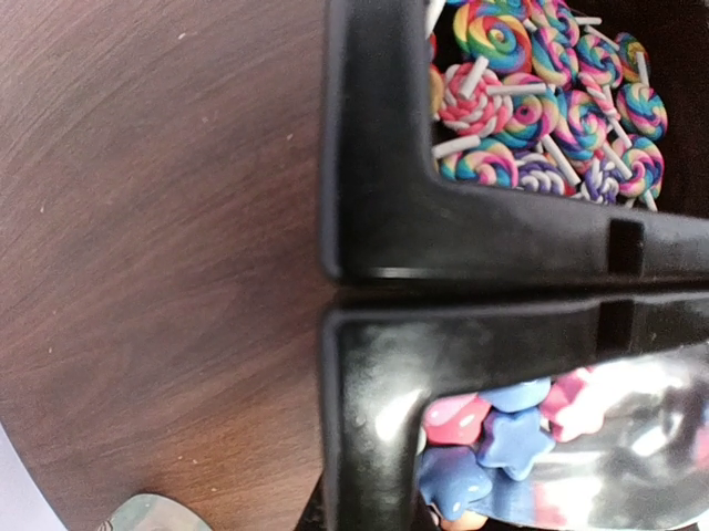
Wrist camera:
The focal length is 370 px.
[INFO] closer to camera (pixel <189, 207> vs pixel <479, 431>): Pixel <479, 431>
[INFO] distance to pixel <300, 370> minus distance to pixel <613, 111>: 6 centimetres
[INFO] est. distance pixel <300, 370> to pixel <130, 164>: 14 centimetres
